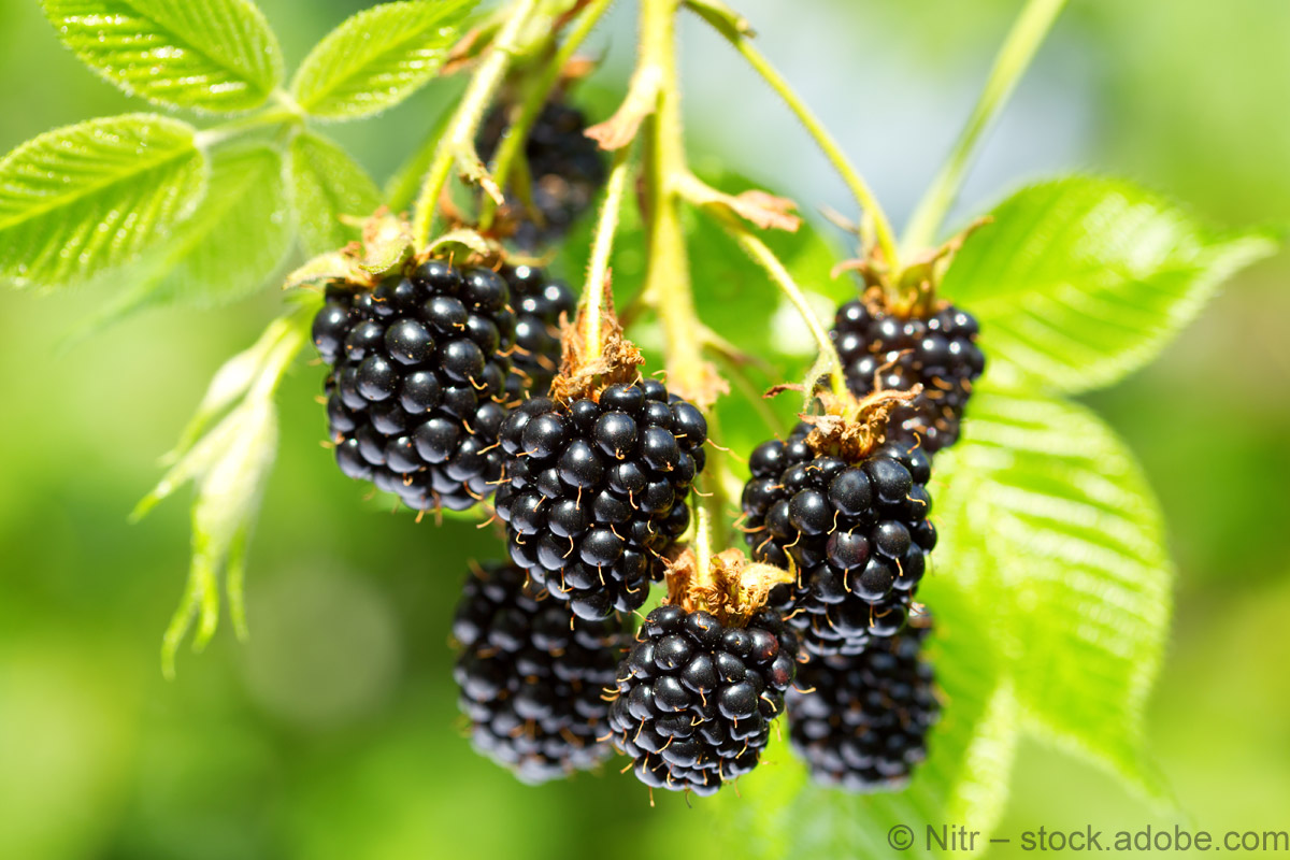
[INFO] measured depth of the serrated green leaf at (1064, 569): 0.168 metres
[INFO] the berry stalk at (825, 144) width: 0.002 metres
[INFO] the brown calyx at (908, 278) len: 0.015 metres
[INFO] grip width for the blackberry at (419, 382): 0.022 metres
